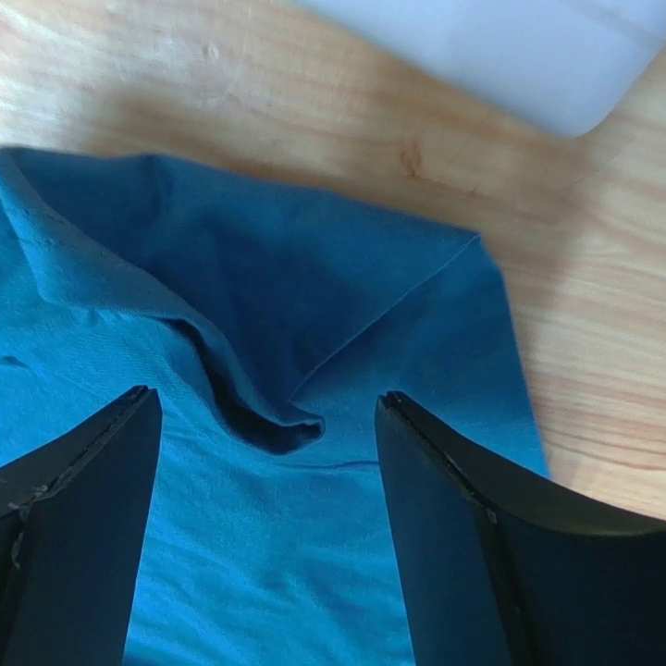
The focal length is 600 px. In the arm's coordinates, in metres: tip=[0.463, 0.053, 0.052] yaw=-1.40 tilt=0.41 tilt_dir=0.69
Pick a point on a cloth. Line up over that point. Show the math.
Cloth: at (271, 299)
Going straight down, the gripper lands at: (270, 382)
Error right in the picture ~ -0.002 m
Error up in the picture ~ 0.019 m
Picture right, in the arm's axes = (cos(yaw), sin(yaw)) = (cos(-1.40), sin(-1.40)) = (0.170, -0.985)
Picture up, in the arm's axes = (-sin(yaw), cos(yaw)) = (0.985, 0.170)
Move = error right * picture right + error up * picture up = -0.002 * (0.170, -0.985) + 0.019 * (0.985, 0.170) = (0.018, 0.005) m
Target = tip + move = (0.463, 0.053) + (0.018, 0.005) = (0.481, 0.058) m
Length of the move = sqrt(0.018**2 + 0.005**2) = 0.019 m
Lined up to begin with (within 0.02 m)? 0.019 < 0.02, so yes
